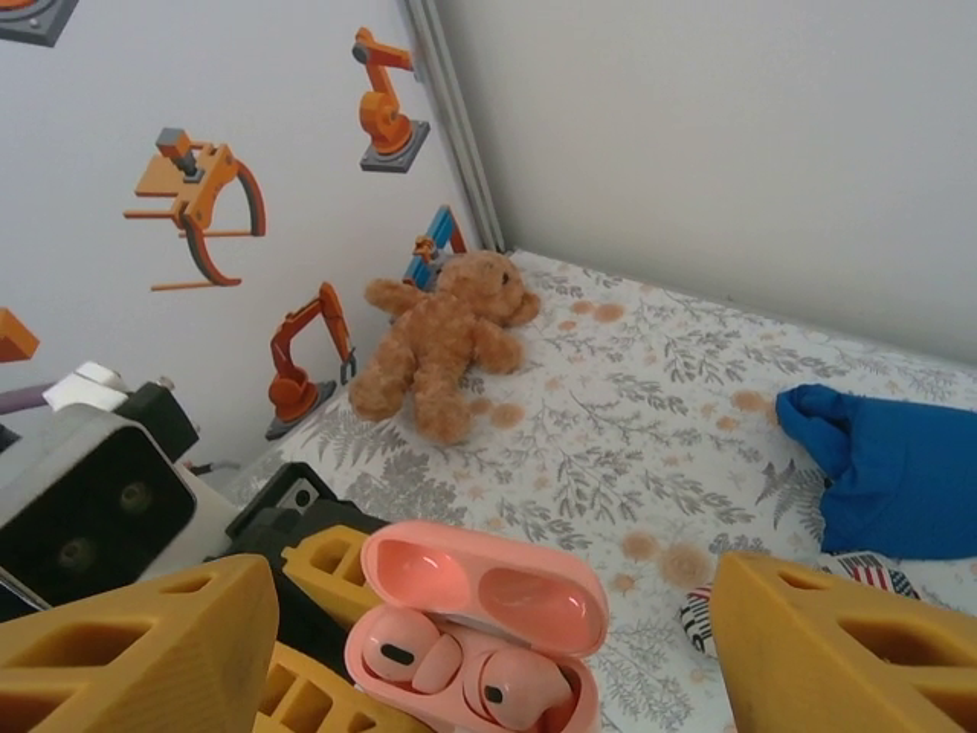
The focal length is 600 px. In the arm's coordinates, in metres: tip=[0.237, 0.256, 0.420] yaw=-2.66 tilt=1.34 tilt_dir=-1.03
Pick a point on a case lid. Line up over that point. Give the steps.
Case lid: pixel (538, 594)
Where the gripper would land: (552, 699)
Error right in the image ≈ -0.001 m
Error up in the image ≈ 0.020 m
Image right, in the arm's axes = (cos(yaw), sin(yaw)) = (cos(-2.66), sin(-2.66)) = (-0.886, -0.463)
Image up, in the arm's axes = (-sin(yaw), cos(yaw)) = (0.463, -0.886)
Move = error right × image right + error up × image up = -0.001 × (-0.886, -0.463) + 0.020 × (0.463, -0.886) = (0.010, -0.017) m
New position = tip + move = (0.237, 0.256) + (0.010, -0.017) = (0.247, 0.239) m
Length of the move = √(0.010² + (-0.017)²) = 0.01972 m
Lined up before moving (within 0.02 m)? 0.01972 < 0.02, so yes
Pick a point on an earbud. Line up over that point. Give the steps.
Earbud: pixel (405, 649)
Where the gripper would land: (552, 699)
Error right in the image ≈ -0.032 m
Error up in the image ≈ 0.011 m
Image right, in the arm's axes = (cos(yaw), sin(yaw)) = (cos(-2.66), sin(-2.66)) = (-0.886, -0.463)
Image up, in the arm's axes = (-sin(yaw), cos(yaw)) = (0.463, -0.886)
Move = error right × image right + error up × image up = -0.032 × (-0.886, -0.463) + 0.011 × (0.463, -0.886) = (0.033, 0.005) m
New position = tip + move = (0.237, 0.256) + (0.033, 0.005) = (0.270, 0.261) m
Length of the move = √(0.033² + 0.005²) = 0.033 m
Lined up before moving (within 0.02 m)? 0.033 ≥ 0.02, so no
